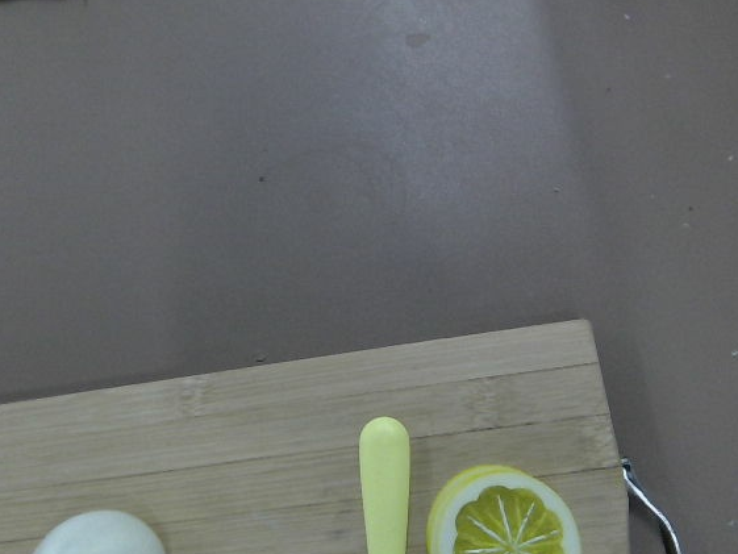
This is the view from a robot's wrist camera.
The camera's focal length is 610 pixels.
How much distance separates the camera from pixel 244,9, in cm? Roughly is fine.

Estimated at 35 centimetres.

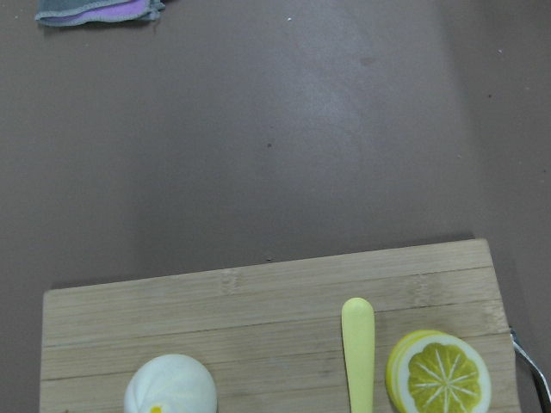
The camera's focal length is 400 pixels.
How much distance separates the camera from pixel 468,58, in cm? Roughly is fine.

Estimated at 34 centimetres.

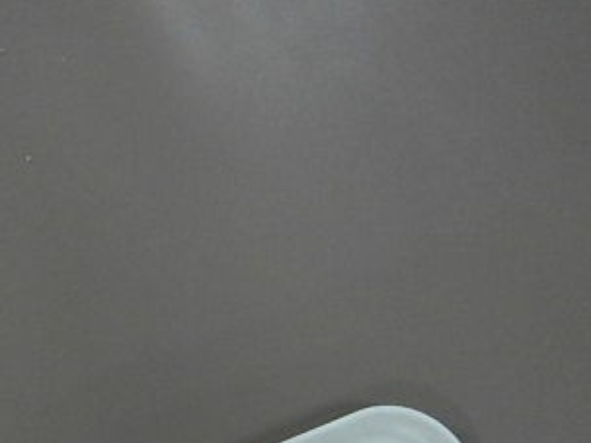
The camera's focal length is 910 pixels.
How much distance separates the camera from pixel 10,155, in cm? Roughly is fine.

Estimated at 41 centimetres.

